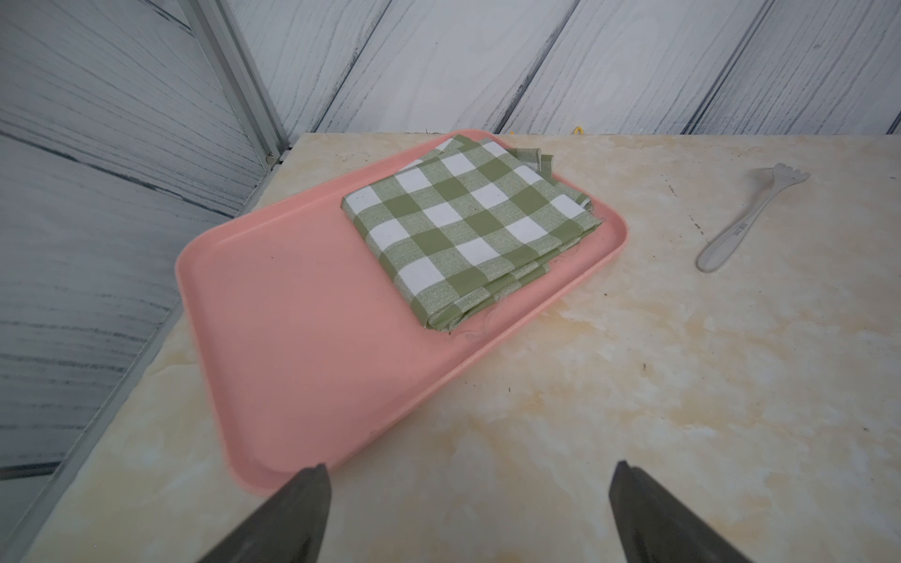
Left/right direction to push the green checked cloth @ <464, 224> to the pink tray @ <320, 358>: left.
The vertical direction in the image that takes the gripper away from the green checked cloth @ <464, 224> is down.
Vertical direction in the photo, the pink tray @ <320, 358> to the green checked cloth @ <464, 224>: up.
